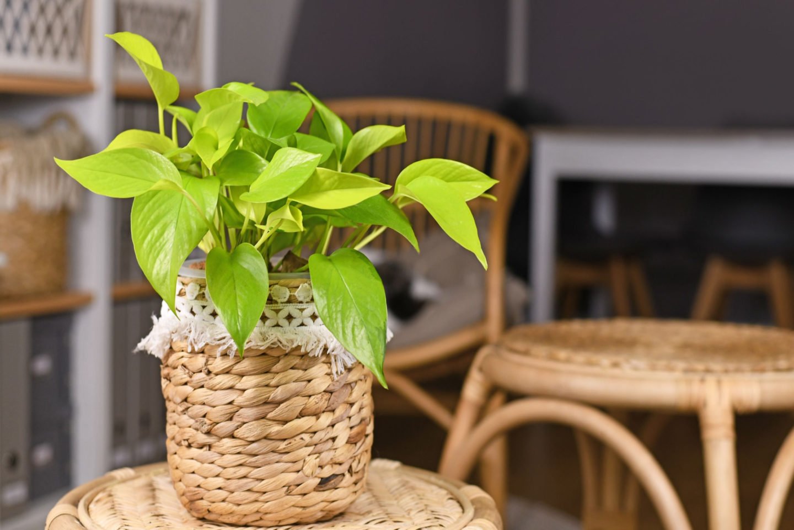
- Now find how far the neon pothos plant located at (272, 201) is from the woven basket planter located at (263, 417). (Unit: cm)
- 15.8 centimeters
- How far is the glossy green leaf located at (352, 304) from where the picture was taken? (Unit: cm)
- 98.4 centimeters
- Depth estimate for the woven basket planter located at (263, 417), please. (Unit: cm)
- 101.9 centimeters
